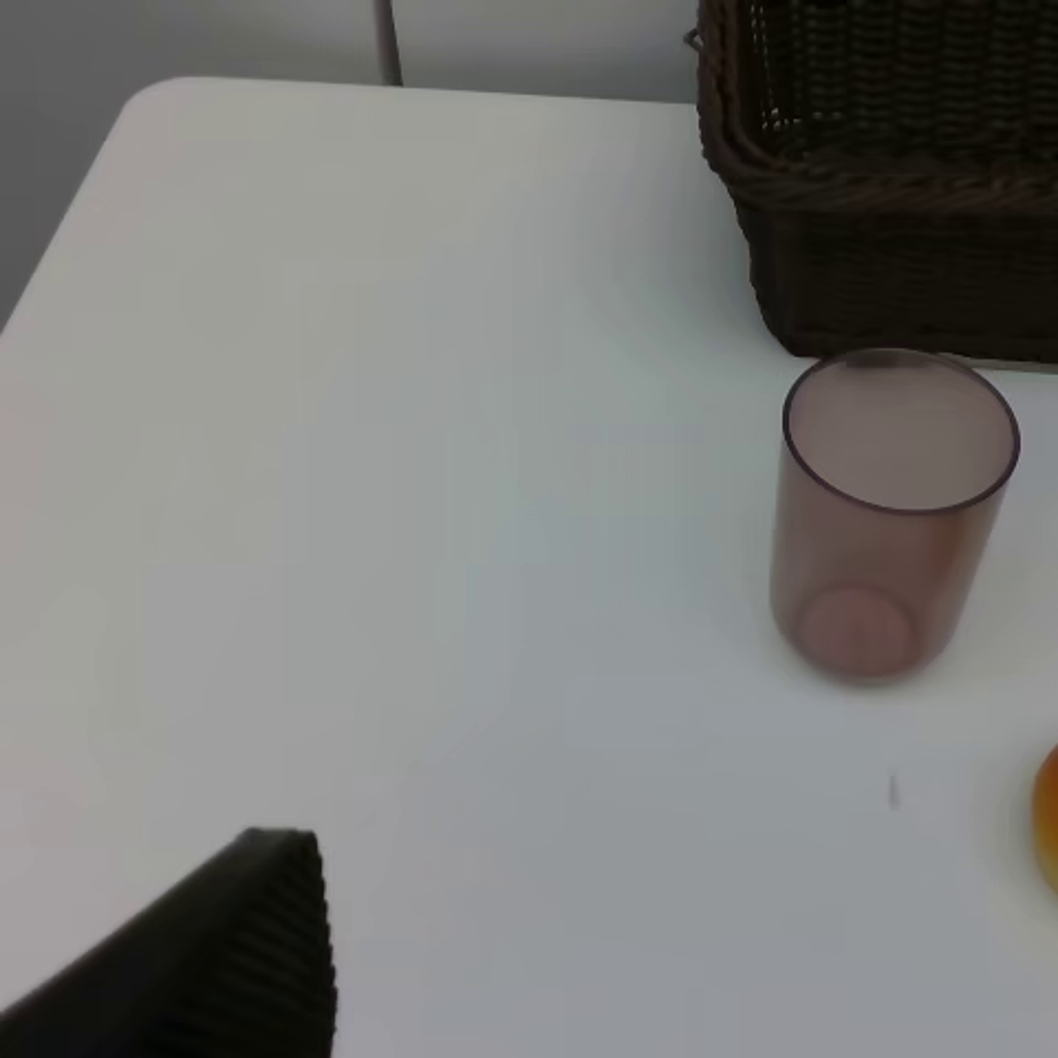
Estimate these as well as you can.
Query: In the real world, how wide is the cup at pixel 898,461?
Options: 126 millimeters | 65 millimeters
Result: 65 millimeters
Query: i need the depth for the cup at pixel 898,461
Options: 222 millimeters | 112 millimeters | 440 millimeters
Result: 440 millimeters
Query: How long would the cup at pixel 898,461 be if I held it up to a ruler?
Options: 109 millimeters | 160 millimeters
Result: 109 millimeters
